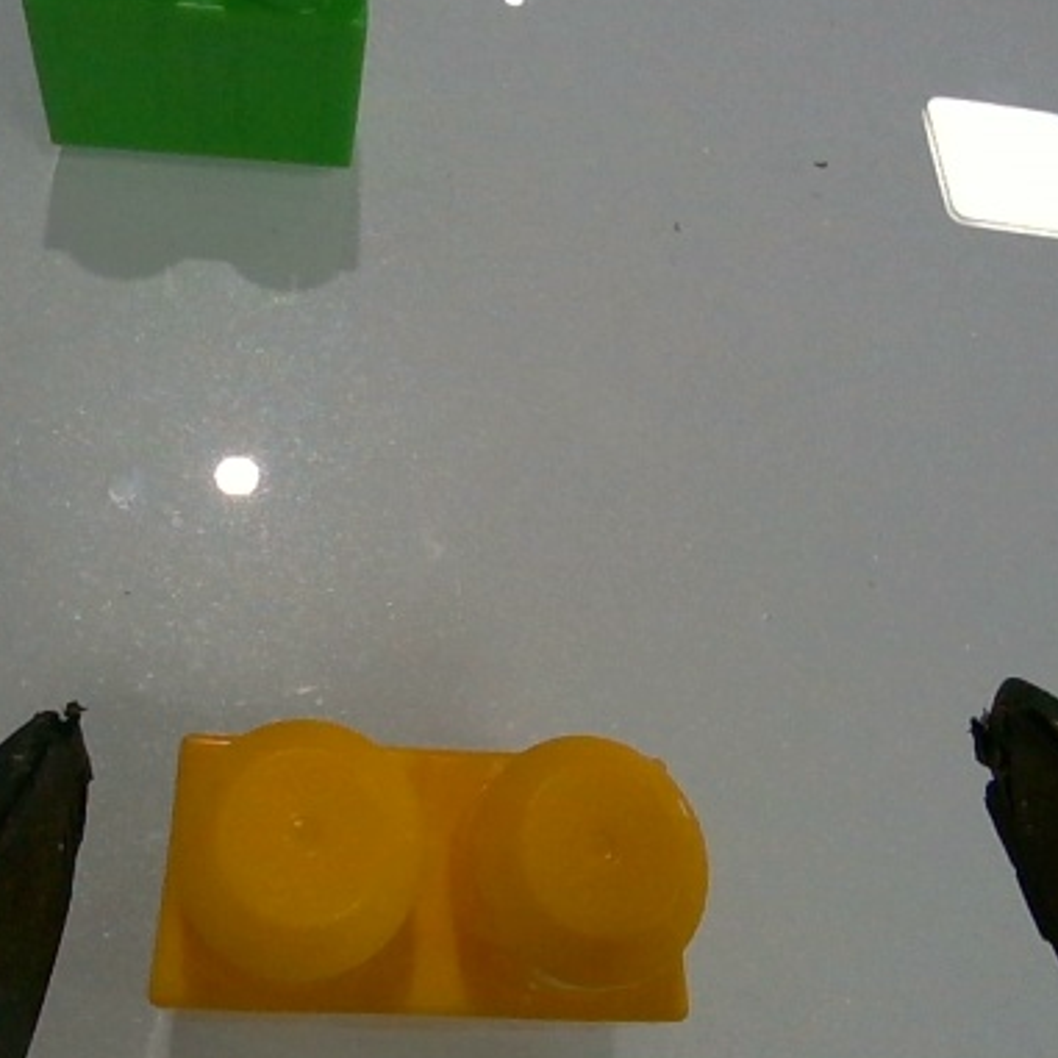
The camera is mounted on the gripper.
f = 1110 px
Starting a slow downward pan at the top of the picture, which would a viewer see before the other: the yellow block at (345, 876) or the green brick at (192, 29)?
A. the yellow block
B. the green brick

B.

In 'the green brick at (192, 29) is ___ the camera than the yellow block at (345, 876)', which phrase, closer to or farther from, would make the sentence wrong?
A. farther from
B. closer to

B.

